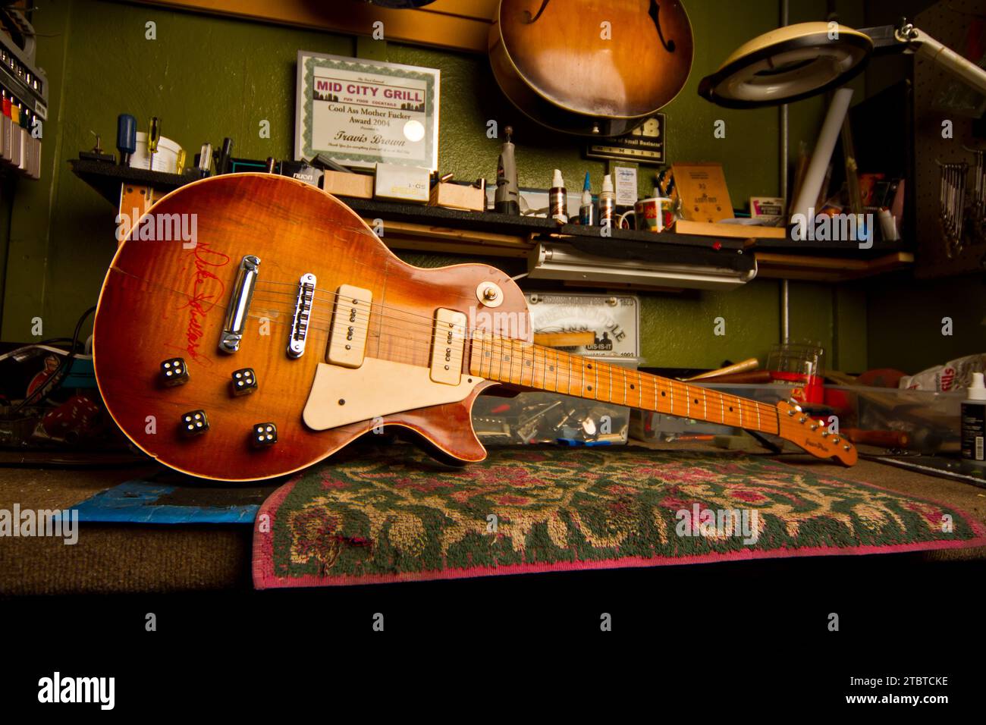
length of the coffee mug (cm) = 10.4
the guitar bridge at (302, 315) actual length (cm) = 9.7
